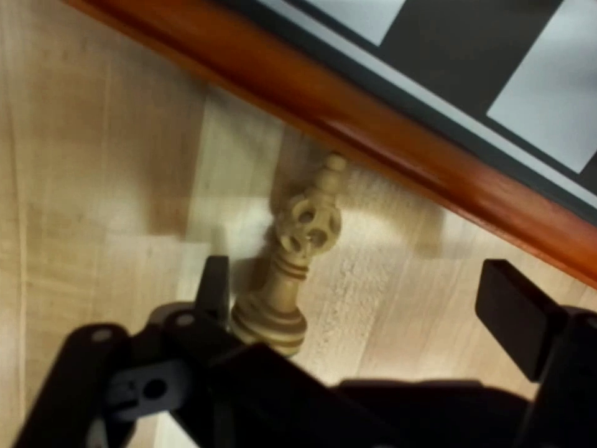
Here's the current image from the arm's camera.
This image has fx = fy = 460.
closer to camera: the spot at pixel (555, 389) or the spot at pixel (428, 365)?
spot at pixel (555, 389)
From where the camera stands, is the spot at pixel (10, 375) or the spot at pixel (510, 114) closer?
spot at pixel (510, 114)
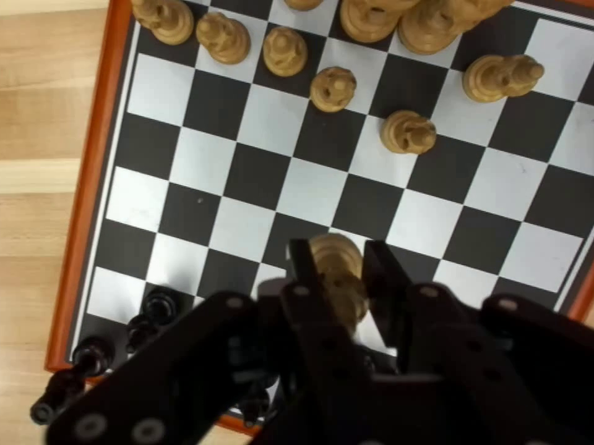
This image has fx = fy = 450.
closer to camera: the spot at pixel (440, 312) or the spot at pixel (83, 86)?
spot at pixel (440, 312)
From where the camera stands, is the spot at pixel (235, 164) or the spot at pixel (327, 246) closer?
spot at pixel (327, 246)
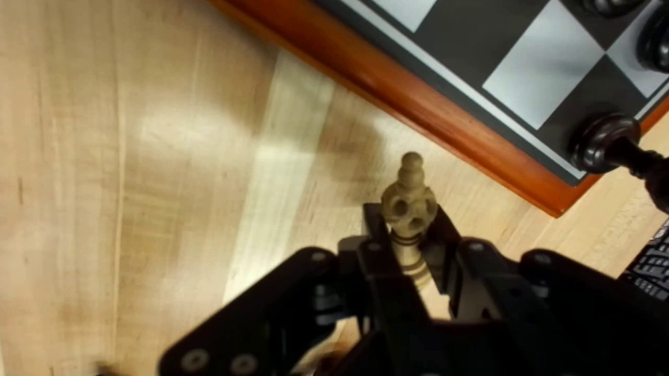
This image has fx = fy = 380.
closer to camera: the spot at pixel (281, 102) or the spot at pixel (371, 260)?
spot at pixel (371, 260)
From where the camera stands, is the spot at pixel (380, 31) or the spot at pixel (469, 177) closer?
spot at pixel (380, 31)
